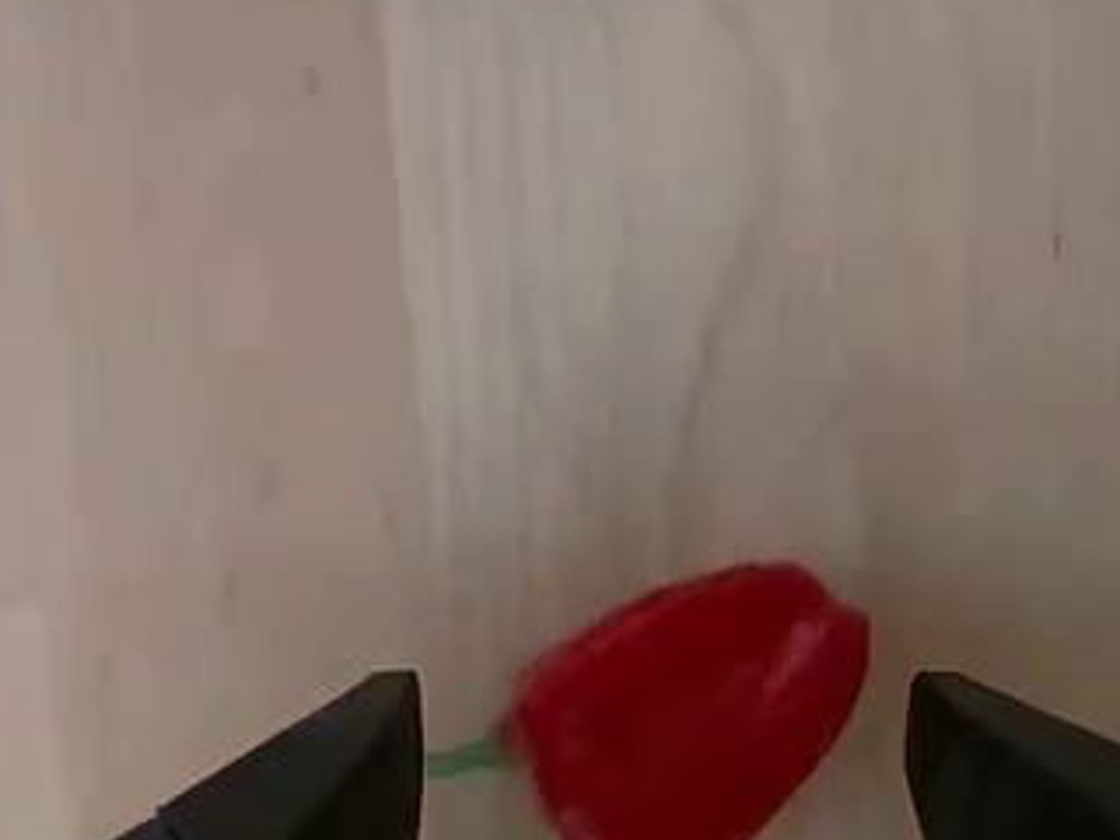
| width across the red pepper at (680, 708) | 3 cm |
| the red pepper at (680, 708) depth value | 11 cm |
